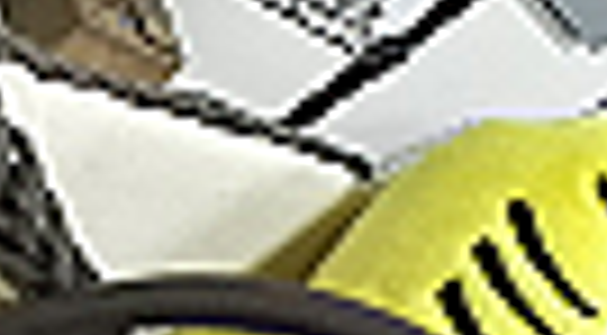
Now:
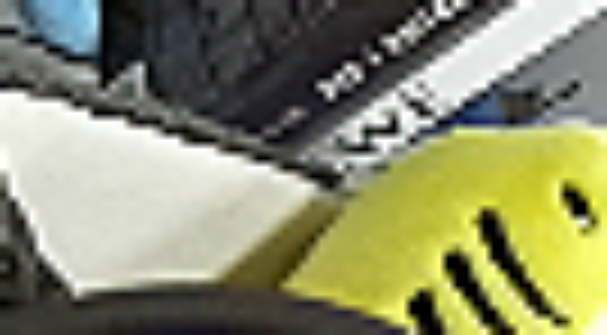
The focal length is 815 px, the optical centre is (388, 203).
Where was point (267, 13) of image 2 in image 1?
out of view
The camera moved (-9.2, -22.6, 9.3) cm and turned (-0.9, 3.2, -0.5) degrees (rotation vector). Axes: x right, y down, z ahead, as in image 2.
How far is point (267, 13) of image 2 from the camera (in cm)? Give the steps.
In image 1: out of view, so can't triangulate
Depth by eye ≈ 36.3 cm
